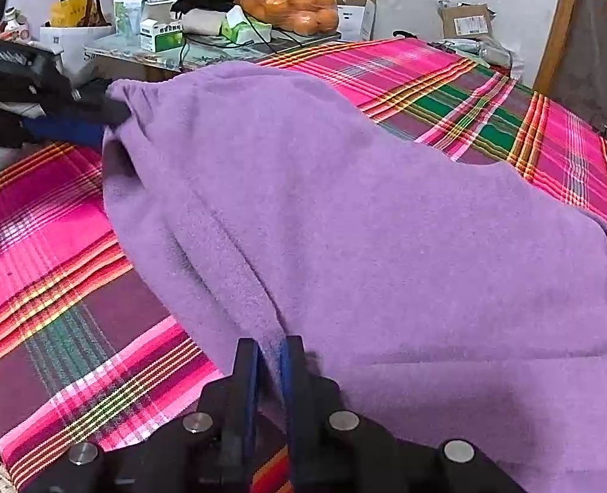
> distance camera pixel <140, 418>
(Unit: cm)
12.1 centimetres
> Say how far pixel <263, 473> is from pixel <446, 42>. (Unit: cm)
147.0 centimetres
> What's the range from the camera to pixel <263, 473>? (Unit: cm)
11.4 centimetres
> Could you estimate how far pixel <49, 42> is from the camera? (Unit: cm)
103.4 centimetres
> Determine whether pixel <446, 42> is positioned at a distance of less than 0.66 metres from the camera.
no
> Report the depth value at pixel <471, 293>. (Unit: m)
0.145 metres
